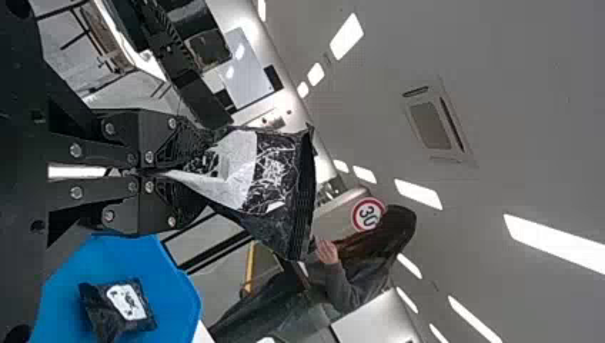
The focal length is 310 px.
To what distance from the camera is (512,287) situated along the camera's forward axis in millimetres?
3411

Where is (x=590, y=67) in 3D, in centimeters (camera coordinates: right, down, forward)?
(151.3, -54.7, 164.9)

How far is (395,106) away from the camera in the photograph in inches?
151.45

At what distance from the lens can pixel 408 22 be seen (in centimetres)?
285.4

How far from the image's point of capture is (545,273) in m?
2.80

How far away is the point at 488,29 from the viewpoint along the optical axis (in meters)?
2.11

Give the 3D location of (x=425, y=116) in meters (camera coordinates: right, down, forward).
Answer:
(1.286, -0.581, 3.353)

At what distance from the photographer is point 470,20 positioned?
7.277ft

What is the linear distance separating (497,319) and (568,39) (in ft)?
12.33

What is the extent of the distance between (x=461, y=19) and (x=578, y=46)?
831mm

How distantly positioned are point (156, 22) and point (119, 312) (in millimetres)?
362

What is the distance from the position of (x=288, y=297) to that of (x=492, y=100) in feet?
7.04

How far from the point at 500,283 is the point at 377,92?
277.0 centimetres

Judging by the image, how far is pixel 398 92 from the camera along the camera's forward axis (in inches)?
142.36

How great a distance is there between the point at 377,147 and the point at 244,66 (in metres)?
3.95

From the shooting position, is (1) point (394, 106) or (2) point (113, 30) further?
(1) point (394, 106)

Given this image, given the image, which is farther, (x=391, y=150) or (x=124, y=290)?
(x=391, y=150)

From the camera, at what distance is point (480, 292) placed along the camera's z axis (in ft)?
13.56

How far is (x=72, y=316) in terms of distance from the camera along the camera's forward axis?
1.321ft

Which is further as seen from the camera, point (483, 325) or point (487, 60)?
point (483, 325)

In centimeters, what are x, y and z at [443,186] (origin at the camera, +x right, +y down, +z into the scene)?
(163.5, 19.8, 372.5)

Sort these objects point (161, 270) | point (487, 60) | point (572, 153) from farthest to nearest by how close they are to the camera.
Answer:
1. point (487, 60)
2. point (572, 153)
3. point (161, 270)

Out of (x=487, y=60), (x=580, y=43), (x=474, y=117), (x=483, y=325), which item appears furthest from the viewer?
(x=483, y=325)
